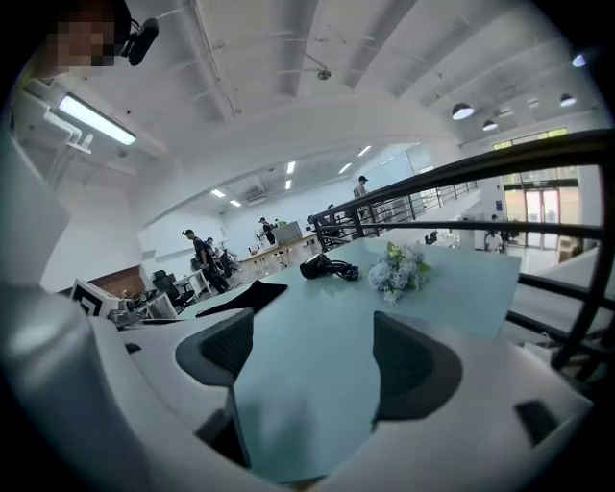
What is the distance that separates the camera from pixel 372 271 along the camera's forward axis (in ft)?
1.147

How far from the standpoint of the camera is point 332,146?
259.3 cm

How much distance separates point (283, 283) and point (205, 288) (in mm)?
4858

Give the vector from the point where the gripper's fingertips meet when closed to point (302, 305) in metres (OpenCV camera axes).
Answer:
(-0.014, 0.135, 0.309)

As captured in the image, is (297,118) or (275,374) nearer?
(275,374)

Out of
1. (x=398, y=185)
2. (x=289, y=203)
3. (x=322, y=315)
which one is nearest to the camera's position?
(x=322, y=315)

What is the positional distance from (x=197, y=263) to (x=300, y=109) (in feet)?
16.851

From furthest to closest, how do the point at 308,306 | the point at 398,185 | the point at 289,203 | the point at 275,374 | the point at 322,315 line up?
the point at 289,203 > the point at 398,185 > the point at 308,306 > the point at 322,315 > the point at 275,374

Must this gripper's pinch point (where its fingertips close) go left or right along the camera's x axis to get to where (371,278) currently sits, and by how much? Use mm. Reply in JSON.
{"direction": "right", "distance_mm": 167}

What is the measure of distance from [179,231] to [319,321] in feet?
17.061

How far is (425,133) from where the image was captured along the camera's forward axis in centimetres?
299.7

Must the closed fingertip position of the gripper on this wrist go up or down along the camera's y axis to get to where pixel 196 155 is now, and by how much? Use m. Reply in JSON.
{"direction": "up", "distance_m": 1.700}

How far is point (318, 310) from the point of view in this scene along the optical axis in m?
0.361

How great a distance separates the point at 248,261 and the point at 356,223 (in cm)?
162.0

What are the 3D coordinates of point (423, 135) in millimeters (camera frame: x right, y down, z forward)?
(3340, -3122, 3002)

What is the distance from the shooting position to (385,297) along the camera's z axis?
0.986ft

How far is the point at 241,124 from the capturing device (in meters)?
2.183

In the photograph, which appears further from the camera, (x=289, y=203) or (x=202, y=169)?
(x=289, y=203)

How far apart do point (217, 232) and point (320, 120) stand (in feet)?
17.387

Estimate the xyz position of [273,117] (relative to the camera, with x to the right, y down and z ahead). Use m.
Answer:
(-0.704, -2.464, 2.298)

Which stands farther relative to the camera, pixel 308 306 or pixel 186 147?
pixel 186 147

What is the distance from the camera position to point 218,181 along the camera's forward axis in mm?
2226

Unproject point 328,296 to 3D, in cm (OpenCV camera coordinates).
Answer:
(5.6, 16.0, 41.2)

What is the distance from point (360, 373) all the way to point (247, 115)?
359.3 cm

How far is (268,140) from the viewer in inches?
91.98

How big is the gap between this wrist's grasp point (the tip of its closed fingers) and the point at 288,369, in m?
0.207

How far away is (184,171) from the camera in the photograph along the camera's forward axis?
2.061 metres
